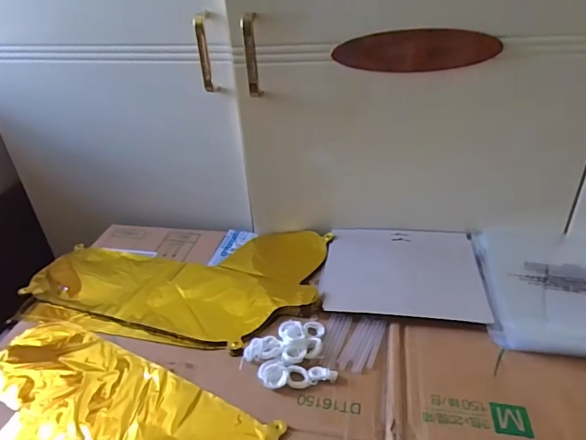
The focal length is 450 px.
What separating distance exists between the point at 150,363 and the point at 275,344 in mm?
142

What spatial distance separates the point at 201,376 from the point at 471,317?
318mm

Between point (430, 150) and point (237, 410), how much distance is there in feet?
1.56

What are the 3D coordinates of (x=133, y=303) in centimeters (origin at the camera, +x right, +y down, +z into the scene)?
(-21.3, 11.2, 59.0)

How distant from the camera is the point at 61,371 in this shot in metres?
0.50

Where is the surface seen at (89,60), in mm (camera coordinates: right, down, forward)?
(-447, -348, 969)

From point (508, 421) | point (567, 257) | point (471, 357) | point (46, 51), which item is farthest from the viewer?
point (46, 51)

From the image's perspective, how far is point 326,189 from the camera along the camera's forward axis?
2.361 feet

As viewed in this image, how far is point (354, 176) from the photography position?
72.0 cm

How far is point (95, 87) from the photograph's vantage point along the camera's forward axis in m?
1.00

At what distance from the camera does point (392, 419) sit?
1.419 ft

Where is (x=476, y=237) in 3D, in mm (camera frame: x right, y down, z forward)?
(270, 26, 660)

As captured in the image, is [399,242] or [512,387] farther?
[399,242]

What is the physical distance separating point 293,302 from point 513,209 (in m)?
0.38

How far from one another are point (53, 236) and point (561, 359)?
3.148ft

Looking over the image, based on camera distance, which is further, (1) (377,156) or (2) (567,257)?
(1) (377,156)

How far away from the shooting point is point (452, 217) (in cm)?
72.1

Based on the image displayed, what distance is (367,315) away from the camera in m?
0.55

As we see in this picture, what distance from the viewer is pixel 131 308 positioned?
0.58 metres

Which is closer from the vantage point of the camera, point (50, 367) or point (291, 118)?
point (50, 367)

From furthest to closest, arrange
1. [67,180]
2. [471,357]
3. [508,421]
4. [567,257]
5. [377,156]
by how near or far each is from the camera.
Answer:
1. [67,180]
2. [377,156]
3. [567,257]
4. [471,357]
5. [508,421]

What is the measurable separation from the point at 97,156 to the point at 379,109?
2.285 ft

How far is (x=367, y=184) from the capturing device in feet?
2.38
